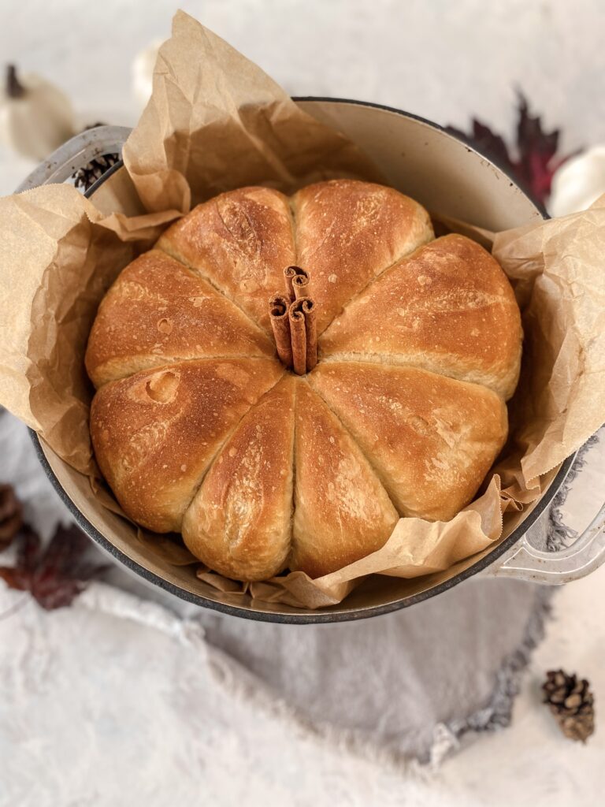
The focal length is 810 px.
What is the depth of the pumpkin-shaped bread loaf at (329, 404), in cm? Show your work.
Endpoints: (85, 363), (521, 363)
True size ≈ 20.6 cm
Apparent size = 521 − 85 = 436 px
Distance = focal length × true size / apparent size = 810 × 20.6 / 436 = 38.3 cm
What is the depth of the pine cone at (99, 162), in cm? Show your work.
Endpoints: (101, 122), (85, 191)
True size ≈ 3.9 cm
Apparent size = √((101 − 85)² + (191 − 122)²) = 71 px
Distance = focal length × true size / apparent size = 810 × 3.9 / 71 = 44.5 cm
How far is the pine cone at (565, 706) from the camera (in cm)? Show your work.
Endpoints: (568, 672), (568, 739)
True size ≈ 4.0 cm
Apparent size = 739 − 672 = 67 px
Distance = focal length × true size / apparent size = 810 × 4.0 / 67 = 48.4 cm
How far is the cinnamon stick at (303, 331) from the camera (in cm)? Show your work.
Endpoints: (299, 298), (306, 374)
True size ≈ 3.3 cm
Apparent size = √((306 − 299)² + (374 − 298)²) = 76 px
Distance = focal length × true size / apparent size = 810 × 3.3 / 76 = 35.2 cm
